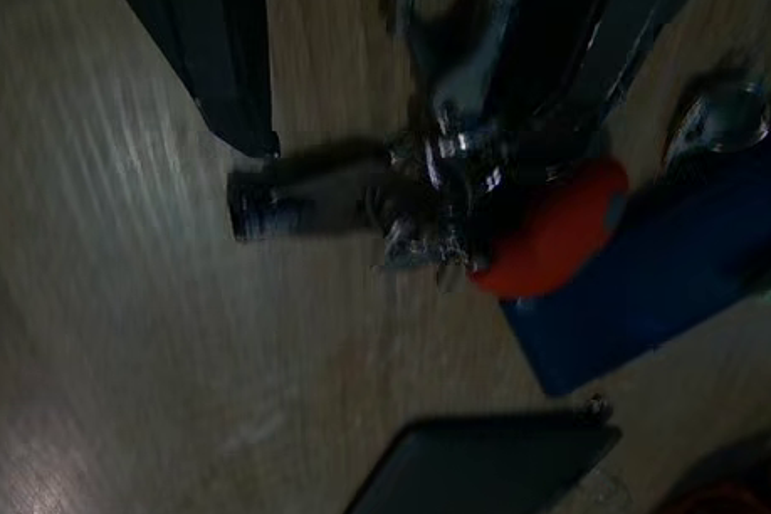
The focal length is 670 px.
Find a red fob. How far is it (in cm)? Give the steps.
Pixel: (558, 230)
Opposite edges: (496, 296), (624, 167)
Apparent span = sqrt((624 - 496)^2 + (296 - 167)^2) = 182 px
Physical span ≈ 4.4 cm
Depth = focal length * physical span / apparent span = 670 * 4.4 / 182 = 16.2 cm
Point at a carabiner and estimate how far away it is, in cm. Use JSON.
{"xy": [457, 17], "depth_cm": 13.4}
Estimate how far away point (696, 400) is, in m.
0.291
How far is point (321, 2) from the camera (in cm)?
12.3
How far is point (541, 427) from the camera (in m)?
0.251
